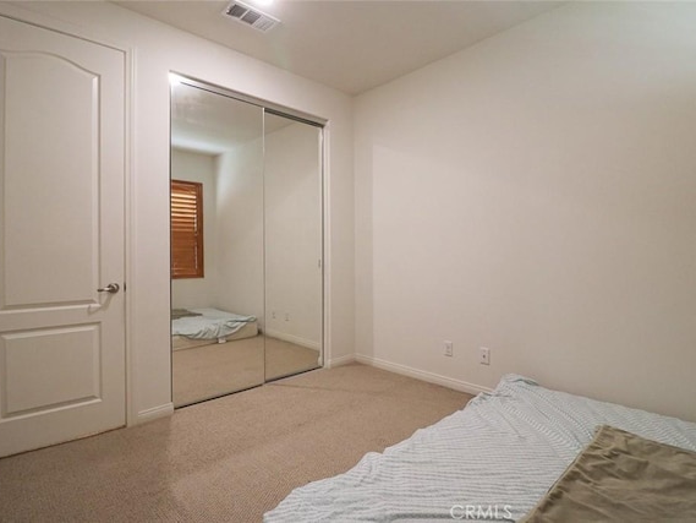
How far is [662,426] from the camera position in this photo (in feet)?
5.70

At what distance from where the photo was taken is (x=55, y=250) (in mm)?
2219

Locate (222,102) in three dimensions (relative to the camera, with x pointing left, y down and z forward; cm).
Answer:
(99, -125, 298)

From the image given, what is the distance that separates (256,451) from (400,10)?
112 inches

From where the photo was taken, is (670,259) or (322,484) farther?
(670,259)

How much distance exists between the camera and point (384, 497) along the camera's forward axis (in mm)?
1226

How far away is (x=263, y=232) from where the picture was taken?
3.41 m

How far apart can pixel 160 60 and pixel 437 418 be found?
304cm

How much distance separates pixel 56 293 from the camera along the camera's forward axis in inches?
87.8

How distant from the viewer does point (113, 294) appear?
2.41 metres

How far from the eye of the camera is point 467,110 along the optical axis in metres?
2.90

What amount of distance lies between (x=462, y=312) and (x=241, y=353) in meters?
1.89

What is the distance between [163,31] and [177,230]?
1.36 m

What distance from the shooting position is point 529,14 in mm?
2486

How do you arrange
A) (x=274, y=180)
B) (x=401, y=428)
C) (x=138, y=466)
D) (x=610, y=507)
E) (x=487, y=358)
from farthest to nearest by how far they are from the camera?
(x=274, y=180) → (x=487, y=358) → (x=401, y=428) → (x=138, y=466) → (x=610, y=507)

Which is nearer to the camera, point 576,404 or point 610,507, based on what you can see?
point 610,507

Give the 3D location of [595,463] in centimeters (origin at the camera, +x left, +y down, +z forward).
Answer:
(-90, 73, 135)

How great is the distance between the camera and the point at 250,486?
1776 millimetres

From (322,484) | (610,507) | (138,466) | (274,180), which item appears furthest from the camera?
(274,180)

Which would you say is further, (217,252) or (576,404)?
(217,252)

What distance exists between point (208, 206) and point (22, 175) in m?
1.12

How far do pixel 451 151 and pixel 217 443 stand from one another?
8.64 ft

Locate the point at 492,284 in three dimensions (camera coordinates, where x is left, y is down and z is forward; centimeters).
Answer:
(-107, 17, 277)
